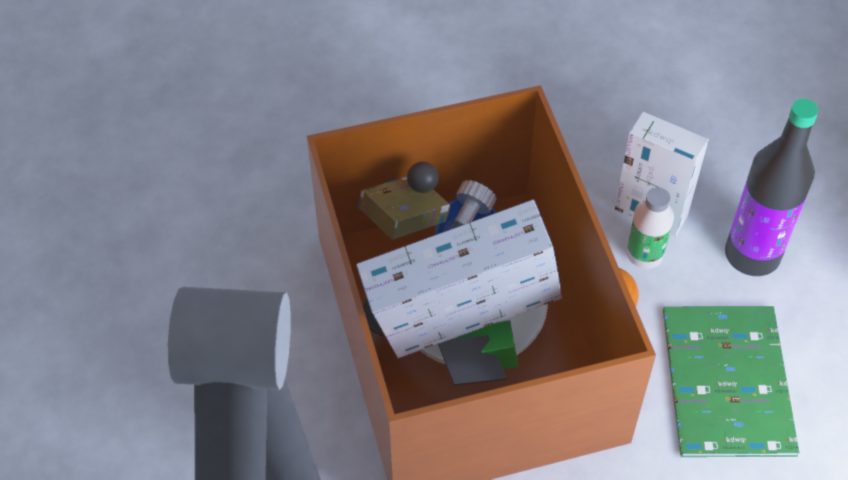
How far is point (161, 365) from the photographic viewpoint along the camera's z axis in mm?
1706

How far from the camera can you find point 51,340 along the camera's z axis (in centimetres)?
172.7

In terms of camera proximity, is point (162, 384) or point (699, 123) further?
point (699, 123)

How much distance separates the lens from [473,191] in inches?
65.94

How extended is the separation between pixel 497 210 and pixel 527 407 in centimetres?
42.1

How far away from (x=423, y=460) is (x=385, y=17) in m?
0.790

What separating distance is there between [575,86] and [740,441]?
0.597 meters

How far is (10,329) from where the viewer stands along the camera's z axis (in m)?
1.737

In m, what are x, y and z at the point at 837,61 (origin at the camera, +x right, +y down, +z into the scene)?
(0.612, -0.264, 1.989)

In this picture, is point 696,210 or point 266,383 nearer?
point 266,383

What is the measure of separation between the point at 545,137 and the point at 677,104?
1.123 ft

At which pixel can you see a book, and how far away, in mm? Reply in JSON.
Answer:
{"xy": [729, 382], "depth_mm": 1678}

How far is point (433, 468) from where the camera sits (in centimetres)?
154.4

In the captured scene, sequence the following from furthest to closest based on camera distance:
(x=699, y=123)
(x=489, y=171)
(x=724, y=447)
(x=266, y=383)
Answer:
(x=699, y=123)
(x=489, y=171)
(x=724, y=447)
(x=266, y=383)

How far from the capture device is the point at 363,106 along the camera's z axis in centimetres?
194.4

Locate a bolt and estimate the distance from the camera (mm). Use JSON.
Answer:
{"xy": [473, 202], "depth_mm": 1683}

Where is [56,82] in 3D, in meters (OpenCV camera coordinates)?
(-0.540, -0.231, 1.972)

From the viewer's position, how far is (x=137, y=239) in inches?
71.45

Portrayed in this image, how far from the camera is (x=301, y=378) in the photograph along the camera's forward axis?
1.695 meters
